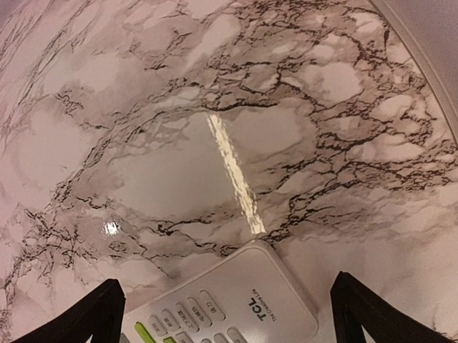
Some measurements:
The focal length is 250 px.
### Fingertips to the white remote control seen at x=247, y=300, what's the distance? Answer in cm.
2.1 cm

